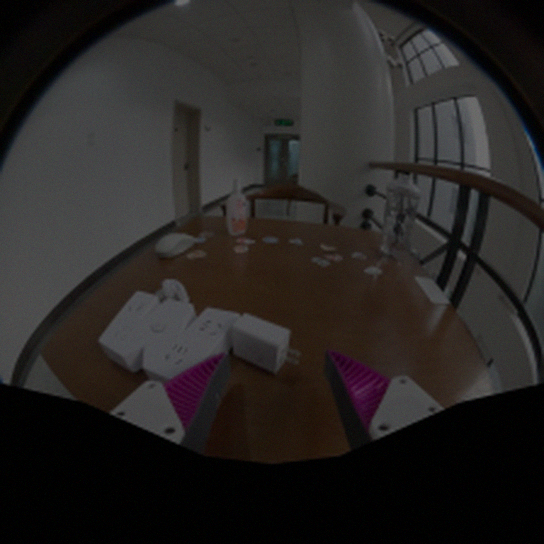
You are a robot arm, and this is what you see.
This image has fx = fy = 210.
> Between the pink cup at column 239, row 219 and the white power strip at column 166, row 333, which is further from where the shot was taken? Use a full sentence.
Looking at the white power strip at column 166, row 333 and the pink cup at column 239, row 219, the one further back is the pink cup.
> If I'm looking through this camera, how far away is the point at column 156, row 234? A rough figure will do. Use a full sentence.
The depth of the point at column 156, row 234 is 261 cm.
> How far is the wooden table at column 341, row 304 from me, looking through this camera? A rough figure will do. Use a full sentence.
The range from the camera to the wooden table at column 341, row 304 is 32 cm.
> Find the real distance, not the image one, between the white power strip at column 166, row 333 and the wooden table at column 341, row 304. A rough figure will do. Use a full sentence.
The white power strip at column 166, row 333 and the wooden table at column 341, row 304 are 25 cm apart.
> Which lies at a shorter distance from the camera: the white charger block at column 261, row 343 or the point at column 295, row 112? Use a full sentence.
The white charger block at column 261, row 343 and the point at column 295, row 112 differ in depth, and the closer of them is the white charger block at column 261, row 343.
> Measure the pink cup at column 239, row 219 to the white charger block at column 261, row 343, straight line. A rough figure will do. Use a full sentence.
The estimated distance from the white charger block at column 261, row 343 to the pink cup at column 239, row 219 is 42 cm.
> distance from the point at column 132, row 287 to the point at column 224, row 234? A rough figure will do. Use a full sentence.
In the real scene, the point at column 132, row 287 and the point at column 224, row 234 are separated by 31 cm, point to point.
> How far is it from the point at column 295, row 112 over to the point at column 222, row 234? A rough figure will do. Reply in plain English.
Straight-line distance, the point at column 295, row 112 to the point at column 222, row 234: 689 cm.
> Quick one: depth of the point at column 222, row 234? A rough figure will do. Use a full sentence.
The z-distance from the camera to the point at column 222, row 234 is 59 cm.
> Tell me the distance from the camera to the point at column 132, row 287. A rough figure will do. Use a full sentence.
The point at column 132, row 287 is at a depth of 33 cm.
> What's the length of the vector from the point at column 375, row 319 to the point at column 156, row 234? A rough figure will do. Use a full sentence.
The estimated distance from the point at column 156, row 234 to the point at column 375, row 319 is 298 cm.
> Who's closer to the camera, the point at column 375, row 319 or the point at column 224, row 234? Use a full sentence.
Comparing the point at column 375, row 319 and the point at column 224, row 234, the smaller distance from the camera belongs to the point at column 375, row 319.
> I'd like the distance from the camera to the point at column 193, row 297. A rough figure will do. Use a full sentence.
Seen from the camera, the point at column 193, row 297 lies at a depth of 32 cm.
